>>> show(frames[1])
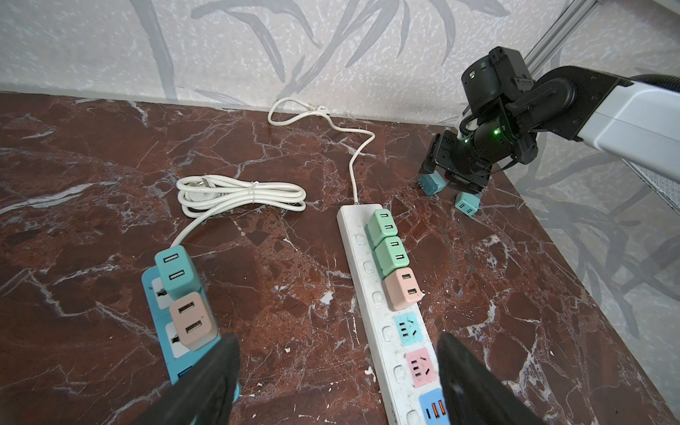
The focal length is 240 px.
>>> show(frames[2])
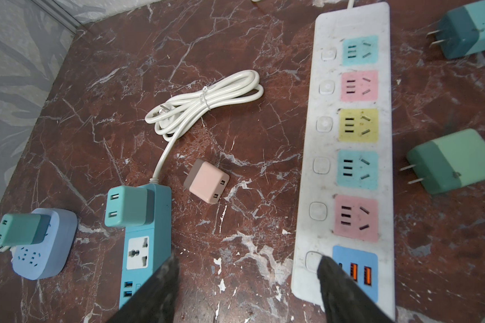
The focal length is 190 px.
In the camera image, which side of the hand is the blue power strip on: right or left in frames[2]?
left
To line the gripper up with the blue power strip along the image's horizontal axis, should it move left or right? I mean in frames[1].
left
